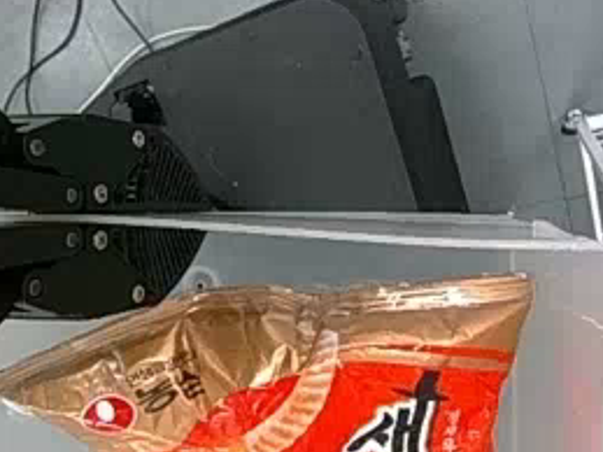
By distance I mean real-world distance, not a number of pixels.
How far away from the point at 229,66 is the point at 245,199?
0.590 feet

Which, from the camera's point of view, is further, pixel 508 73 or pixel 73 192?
pixel 508 73

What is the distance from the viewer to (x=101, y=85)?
1.141 metres

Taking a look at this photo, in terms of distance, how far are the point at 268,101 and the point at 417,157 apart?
0.201 meters

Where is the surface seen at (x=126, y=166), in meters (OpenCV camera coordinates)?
(-0.050, -0.017, 0.154)

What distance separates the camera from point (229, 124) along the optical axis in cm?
67.6

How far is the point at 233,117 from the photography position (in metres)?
0.670

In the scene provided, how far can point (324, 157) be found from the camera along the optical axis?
643 mm

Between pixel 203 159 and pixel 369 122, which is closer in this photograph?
pixel 369 122

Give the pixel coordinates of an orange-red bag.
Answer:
(389, 404)

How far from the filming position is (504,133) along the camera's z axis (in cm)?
85.0

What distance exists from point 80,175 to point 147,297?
4.3 cm

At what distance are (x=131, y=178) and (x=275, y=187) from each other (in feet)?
1.758

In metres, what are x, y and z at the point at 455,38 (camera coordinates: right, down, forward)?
(0.259, -0.316, 0.819)

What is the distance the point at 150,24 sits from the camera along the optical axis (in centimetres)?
103.6

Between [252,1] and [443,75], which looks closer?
[443,75]

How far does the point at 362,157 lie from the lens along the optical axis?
2.043 feet

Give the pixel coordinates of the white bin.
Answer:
[576,348]

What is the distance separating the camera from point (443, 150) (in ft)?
2.661
